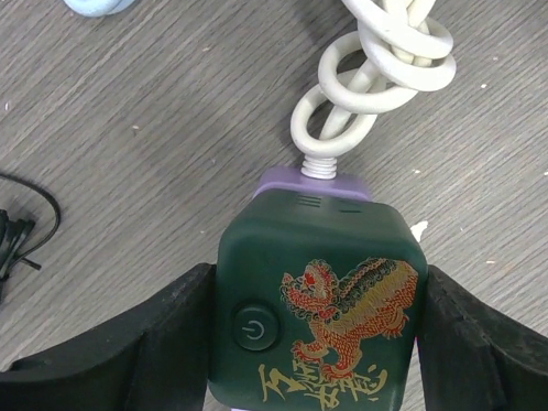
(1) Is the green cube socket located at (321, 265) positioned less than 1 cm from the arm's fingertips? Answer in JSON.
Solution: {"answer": false}
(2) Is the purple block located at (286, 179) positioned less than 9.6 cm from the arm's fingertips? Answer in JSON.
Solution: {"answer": true}
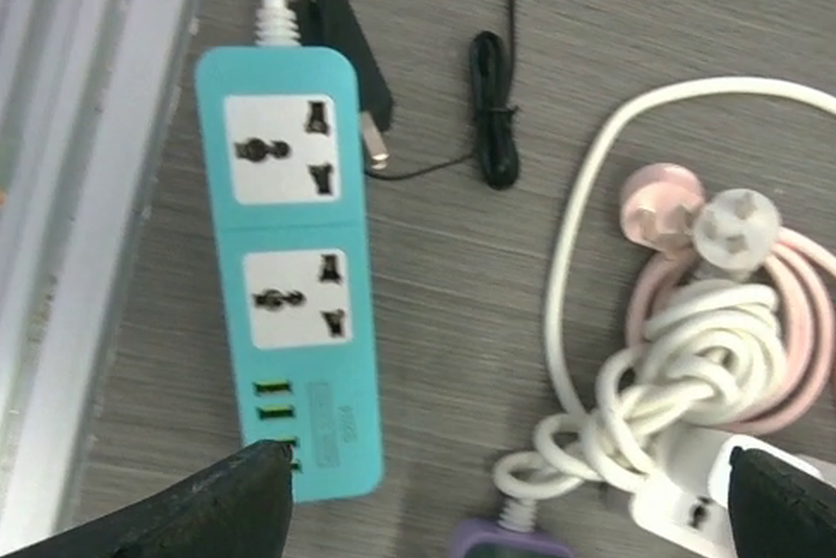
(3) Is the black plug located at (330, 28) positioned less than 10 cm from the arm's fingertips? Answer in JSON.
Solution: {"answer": false}
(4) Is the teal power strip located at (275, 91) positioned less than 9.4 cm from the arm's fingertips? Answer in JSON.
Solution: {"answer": false}
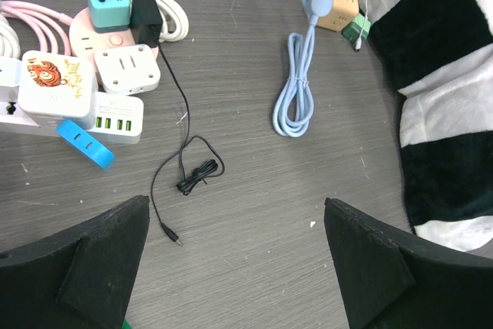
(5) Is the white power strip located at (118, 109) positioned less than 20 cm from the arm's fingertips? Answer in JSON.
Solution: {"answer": false}
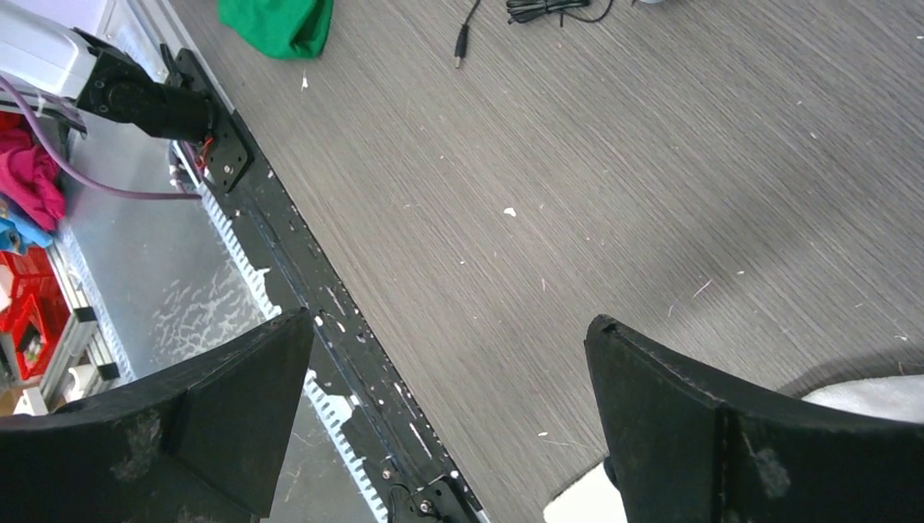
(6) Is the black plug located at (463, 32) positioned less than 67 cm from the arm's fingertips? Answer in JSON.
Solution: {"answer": true}
